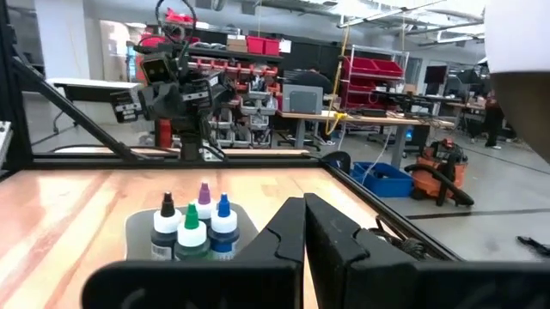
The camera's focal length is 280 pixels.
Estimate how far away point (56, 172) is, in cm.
60.3
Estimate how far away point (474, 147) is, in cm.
514.9
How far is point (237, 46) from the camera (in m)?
2.159
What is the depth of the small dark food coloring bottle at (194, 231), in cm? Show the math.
Real size ≈ 2.8 cm
Edge pixels: (177, 231), (206, 231)
Size in pixels = 206 - 177 = 29 px
Distance = focal length × real size / size in pixels = 280 × 2.8 / 29 = 27.0 cm
